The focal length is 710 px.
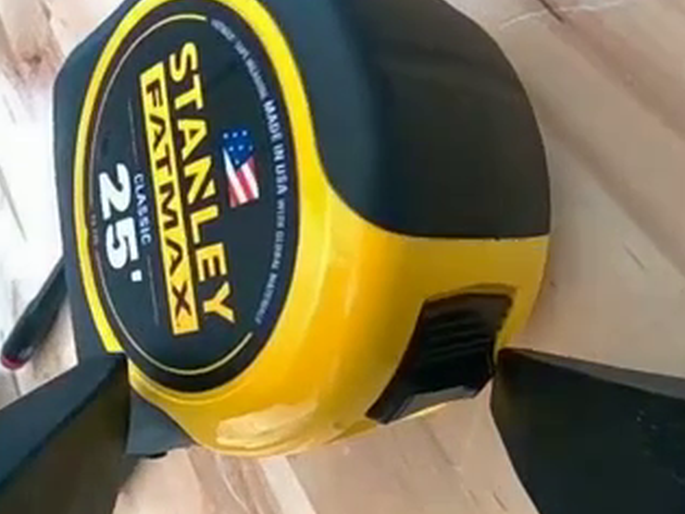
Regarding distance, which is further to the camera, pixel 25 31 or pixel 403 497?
pixel 25 31

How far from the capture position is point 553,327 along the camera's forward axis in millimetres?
119

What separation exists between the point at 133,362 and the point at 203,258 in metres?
0.024

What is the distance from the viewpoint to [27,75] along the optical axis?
343 mm

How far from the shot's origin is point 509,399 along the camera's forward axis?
10.9 centimetres

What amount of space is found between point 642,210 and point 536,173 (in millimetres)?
18

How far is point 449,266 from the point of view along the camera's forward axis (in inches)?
3.54

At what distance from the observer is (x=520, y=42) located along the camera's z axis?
0.123 m

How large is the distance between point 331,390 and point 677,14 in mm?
71

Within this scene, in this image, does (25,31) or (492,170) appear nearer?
(492,170)

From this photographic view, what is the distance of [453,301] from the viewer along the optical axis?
0.093 meters

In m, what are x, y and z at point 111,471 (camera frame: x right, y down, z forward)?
(-0.031, 0.029, 0.091)

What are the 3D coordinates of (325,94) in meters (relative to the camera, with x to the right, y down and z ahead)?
(-0.002, -0.019, 0.085)

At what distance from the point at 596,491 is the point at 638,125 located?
2.10 inches

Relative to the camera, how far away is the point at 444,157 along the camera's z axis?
8.9cm

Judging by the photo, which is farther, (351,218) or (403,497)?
(403,497)

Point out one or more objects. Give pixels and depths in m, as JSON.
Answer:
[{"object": "yellow-black tape measure", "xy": [277, 190], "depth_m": 0.088}, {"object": "button", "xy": [446, 347], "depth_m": 0.096}]

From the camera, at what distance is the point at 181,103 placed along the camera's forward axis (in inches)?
3.98
